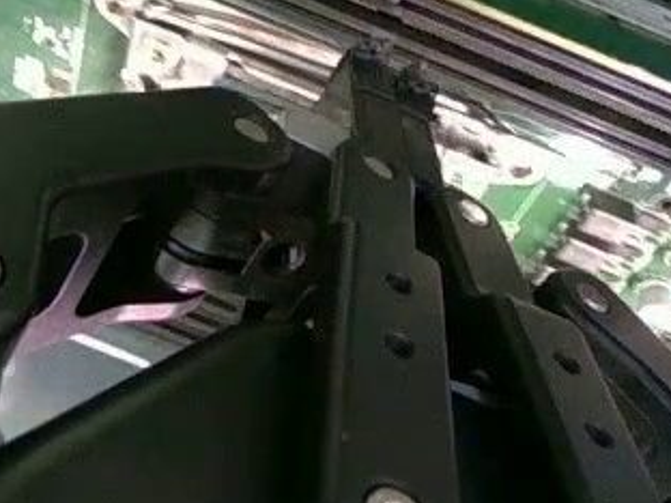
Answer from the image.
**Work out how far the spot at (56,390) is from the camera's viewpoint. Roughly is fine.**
approximately 25 cm

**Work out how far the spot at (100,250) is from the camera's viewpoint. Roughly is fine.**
approximately 10 cm

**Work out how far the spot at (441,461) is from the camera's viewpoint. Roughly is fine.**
approximately 7 cm

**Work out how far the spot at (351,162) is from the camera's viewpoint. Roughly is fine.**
approximately 12 cm

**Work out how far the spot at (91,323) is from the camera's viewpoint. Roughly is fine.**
approximately 10 cm

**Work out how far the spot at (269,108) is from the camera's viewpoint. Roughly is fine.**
approximately 18 cm

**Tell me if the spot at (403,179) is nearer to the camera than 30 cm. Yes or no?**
yes

